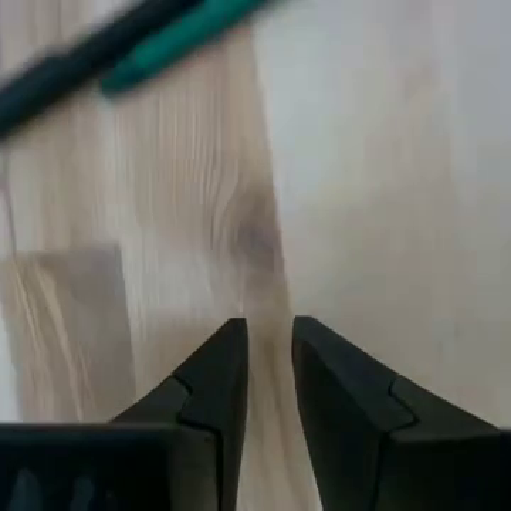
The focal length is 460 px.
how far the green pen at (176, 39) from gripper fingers Looks like 0.082 metres.
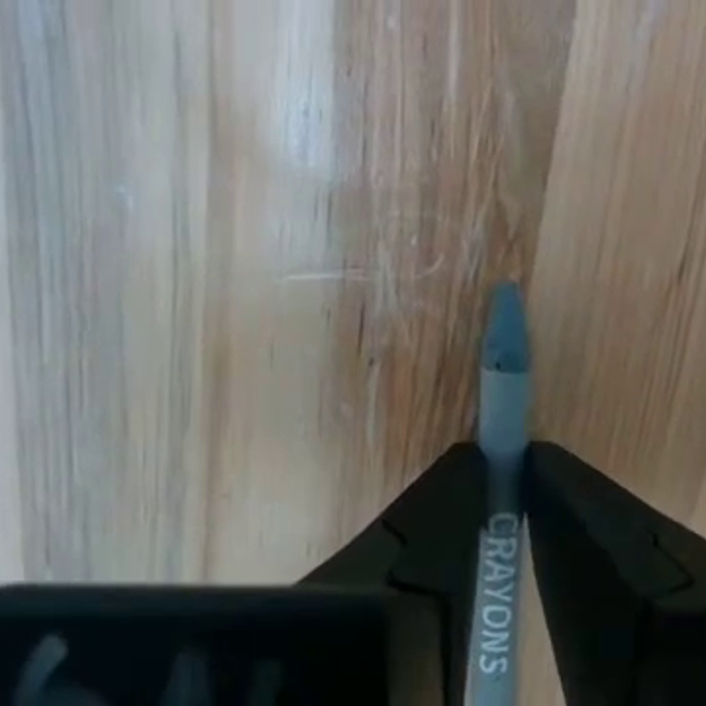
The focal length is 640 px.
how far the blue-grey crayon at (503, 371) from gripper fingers Looks like 0.020 metres.
